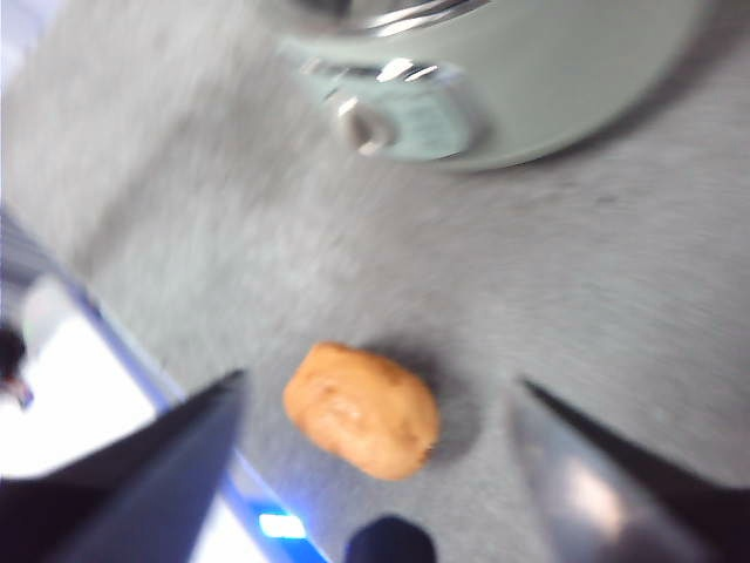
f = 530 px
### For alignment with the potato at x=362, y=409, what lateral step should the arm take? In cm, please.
left 1.1 cm

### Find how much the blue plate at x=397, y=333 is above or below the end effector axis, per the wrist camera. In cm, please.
not in view

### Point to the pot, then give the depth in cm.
x=517, y=83, 24.4 cm

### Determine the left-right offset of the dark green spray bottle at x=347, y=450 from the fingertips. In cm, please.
dark green spray bottle not found

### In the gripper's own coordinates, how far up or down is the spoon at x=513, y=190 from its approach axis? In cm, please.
no spoon in view

